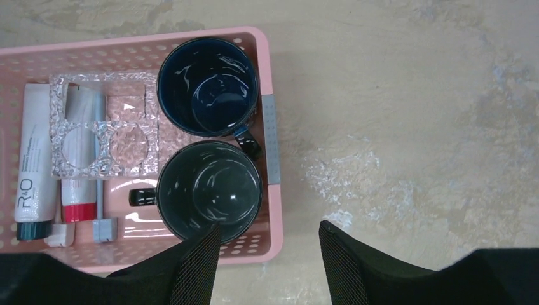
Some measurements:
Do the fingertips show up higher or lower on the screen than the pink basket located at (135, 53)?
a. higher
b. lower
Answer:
b
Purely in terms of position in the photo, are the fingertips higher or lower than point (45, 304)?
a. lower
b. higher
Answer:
b
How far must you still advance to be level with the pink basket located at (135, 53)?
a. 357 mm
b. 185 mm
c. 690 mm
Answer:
b
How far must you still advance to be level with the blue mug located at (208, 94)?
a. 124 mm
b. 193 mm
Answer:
b
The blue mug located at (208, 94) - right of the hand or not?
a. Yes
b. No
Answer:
b
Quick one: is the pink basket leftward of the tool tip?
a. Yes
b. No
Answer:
a
